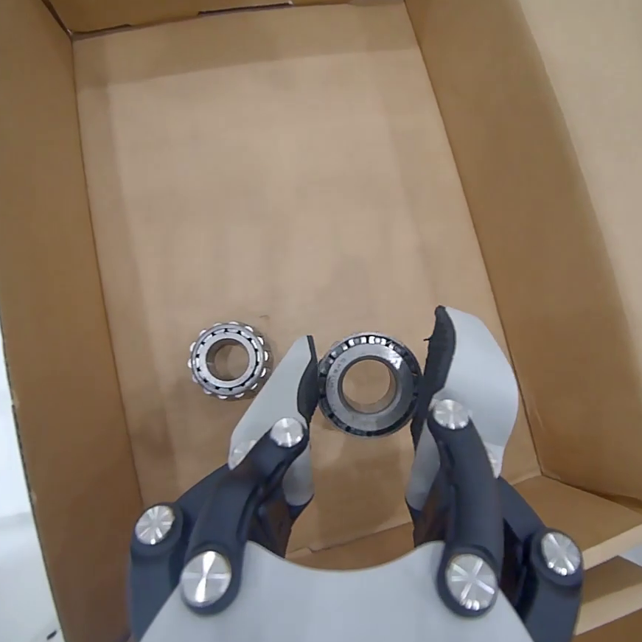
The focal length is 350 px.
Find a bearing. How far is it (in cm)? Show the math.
Location: (338, 401)
Edges: (369, 332), (369, 437)
Apparent size = 437 − 332 = 105 px
Physical size ≈ 3.7 cm
Distance = focal length × physical size / apparent size = 350 × 3.7 / 105 = 12.3 cm
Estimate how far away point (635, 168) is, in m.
0.132
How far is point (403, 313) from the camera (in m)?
0.185
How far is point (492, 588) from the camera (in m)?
0.054
